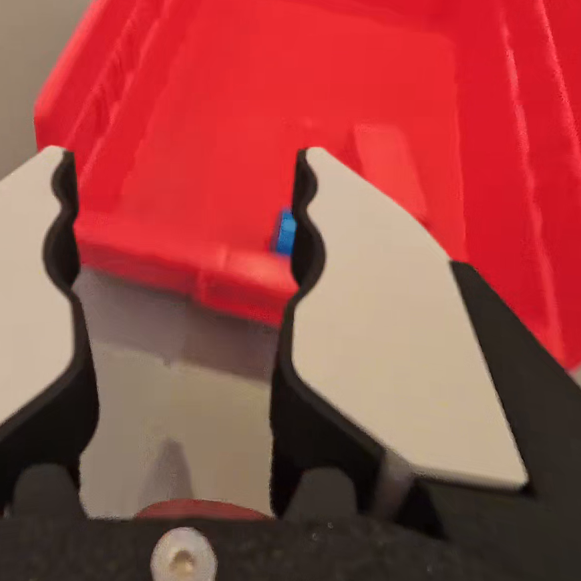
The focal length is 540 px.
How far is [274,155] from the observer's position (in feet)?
1.003

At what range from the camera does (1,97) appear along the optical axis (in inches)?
11.00

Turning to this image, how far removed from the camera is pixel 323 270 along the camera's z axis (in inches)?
3.66

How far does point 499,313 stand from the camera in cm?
9.0

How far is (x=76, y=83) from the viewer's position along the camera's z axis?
0.589 feet

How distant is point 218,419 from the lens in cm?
23.5

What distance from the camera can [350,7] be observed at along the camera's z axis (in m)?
0.389

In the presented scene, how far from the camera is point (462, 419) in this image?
7.5 cm
